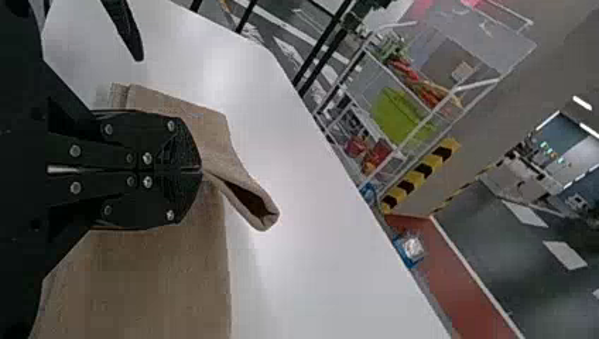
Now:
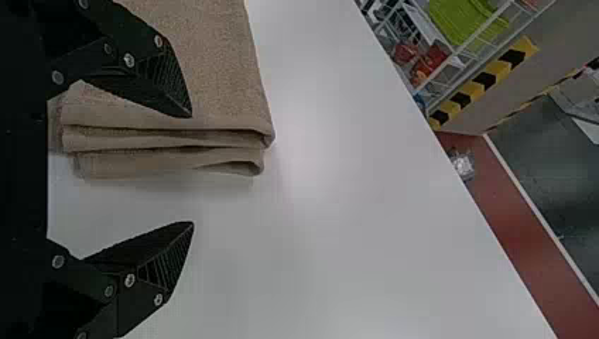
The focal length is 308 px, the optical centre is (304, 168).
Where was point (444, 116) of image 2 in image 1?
[393, 200]
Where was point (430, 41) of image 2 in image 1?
[375, 138]
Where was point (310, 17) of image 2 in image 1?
[280, 133]
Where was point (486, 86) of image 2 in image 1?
[426, 175]
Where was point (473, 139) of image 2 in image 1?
[421, 221]
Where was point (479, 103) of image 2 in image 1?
[422, 190]
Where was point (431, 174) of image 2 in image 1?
[378, 257]
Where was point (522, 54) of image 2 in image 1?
[449, 150]
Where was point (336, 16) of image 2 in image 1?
[300, 130]
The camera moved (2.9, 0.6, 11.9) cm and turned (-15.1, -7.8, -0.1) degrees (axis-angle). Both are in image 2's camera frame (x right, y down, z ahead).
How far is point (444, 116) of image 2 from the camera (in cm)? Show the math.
Same point in image 1: (393, 200)
Lens distortion: small
With the camera's turn undone = (393, 200) rotated by (15.1, 7.8, 0.1) degrees = (442, 118)
Disparity in x = 442 − 444 = -2 px, too small to triangulate
Estimated depth ≈ 223.9 cm
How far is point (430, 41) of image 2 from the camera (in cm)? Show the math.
Same point in image 1: (375, 138)
Lens distortion: small
With the camera's turn undone = (375, 138) rotated by (15.1, 7.8, 0.1) degrees = (428, 49)
Disparity in y = 49 − 41 = 8 px, too small to triangulate
Estimated depth ≈ 186.5 cm
